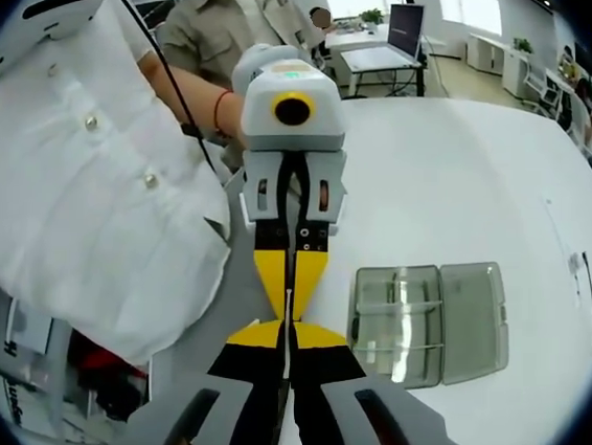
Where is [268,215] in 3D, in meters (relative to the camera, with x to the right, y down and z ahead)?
(-0.019, -0.005, 0.153)

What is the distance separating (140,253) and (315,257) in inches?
5.97

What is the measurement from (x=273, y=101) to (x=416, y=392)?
358mm

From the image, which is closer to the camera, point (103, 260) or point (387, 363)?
point (103, 260)

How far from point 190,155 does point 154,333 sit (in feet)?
0.656

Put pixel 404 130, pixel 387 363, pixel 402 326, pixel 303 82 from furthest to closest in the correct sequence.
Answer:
pixel 404 130, pixel 402 326, pixel 387 363, pixel 303 82

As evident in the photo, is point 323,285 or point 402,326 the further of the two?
point 323,285

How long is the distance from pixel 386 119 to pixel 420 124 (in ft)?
0.340

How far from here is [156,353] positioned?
17.1 centimetres

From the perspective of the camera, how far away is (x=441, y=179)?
38.5cm

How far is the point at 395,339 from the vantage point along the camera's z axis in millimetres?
252

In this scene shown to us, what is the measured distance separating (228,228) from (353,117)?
0.531 m

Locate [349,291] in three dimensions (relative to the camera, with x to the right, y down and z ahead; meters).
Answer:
(0.082, 0.104, 0.316)

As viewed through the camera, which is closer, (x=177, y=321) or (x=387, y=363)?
(x=177, y=321)

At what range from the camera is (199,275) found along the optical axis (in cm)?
21.8

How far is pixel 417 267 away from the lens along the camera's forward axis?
263 mm

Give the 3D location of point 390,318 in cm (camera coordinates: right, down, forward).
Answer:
(13.5, 13.6, 27.2)

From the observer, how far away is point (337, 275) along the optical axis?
0.337 meters

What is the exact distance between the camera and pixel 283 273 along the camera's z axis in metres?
0.138

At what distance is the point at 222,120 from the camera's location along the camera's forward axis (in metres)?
0.267

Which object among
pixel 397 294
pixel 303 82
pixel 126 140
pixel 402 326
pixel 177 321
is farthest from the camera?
pixel 397 294

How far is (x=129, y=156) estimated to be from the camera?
0.505ft
